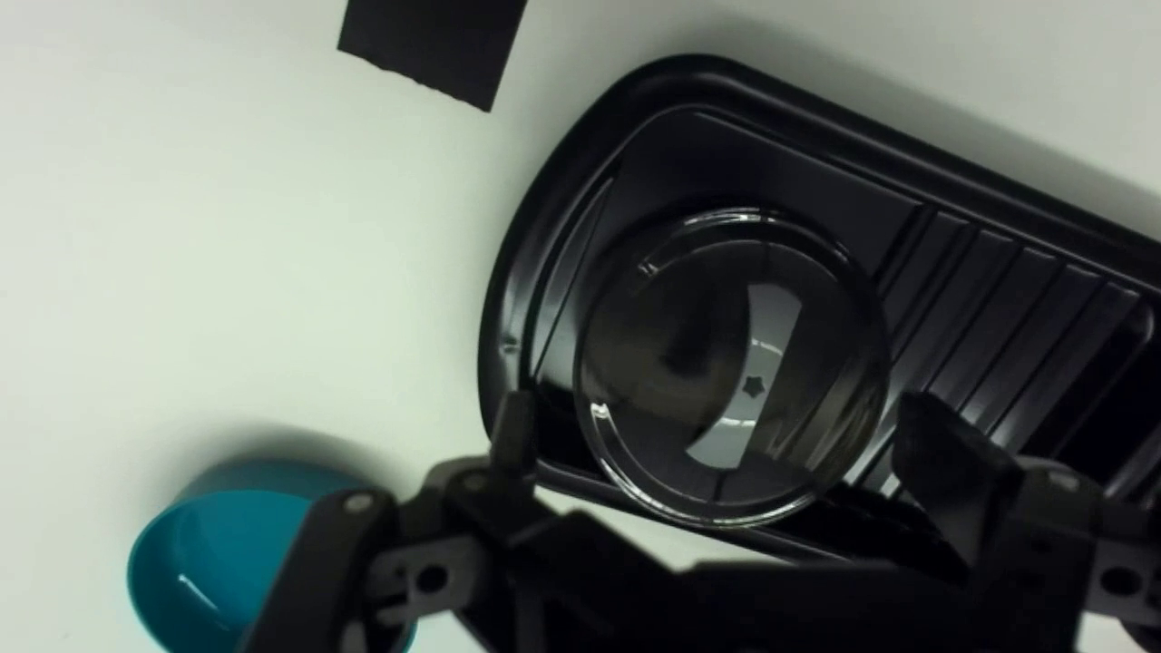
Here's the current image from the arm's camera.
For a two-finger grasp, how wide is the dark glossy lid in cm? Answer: 10.7 centimetres
